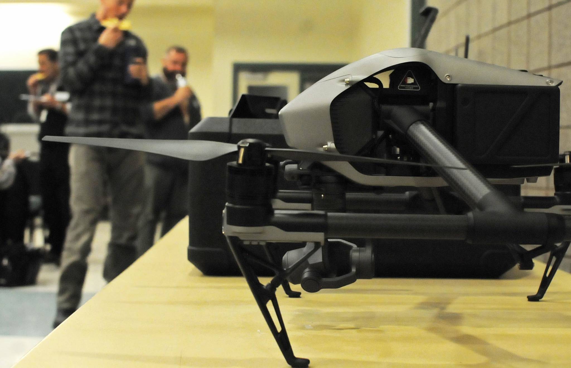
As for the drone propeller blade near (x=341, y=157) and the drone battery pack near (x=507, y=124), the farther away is the drone battery pack.
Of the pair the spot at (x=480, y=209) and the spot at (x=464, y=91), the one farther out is the spot at (x=464, y=91).
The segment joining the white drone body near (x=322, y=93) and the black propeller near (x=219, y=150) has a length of 14.7 cm.
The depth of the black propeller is 75.8 cm.
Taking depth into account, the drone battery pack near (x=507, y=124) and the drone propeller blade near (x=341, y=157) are 22.9 cm apart.
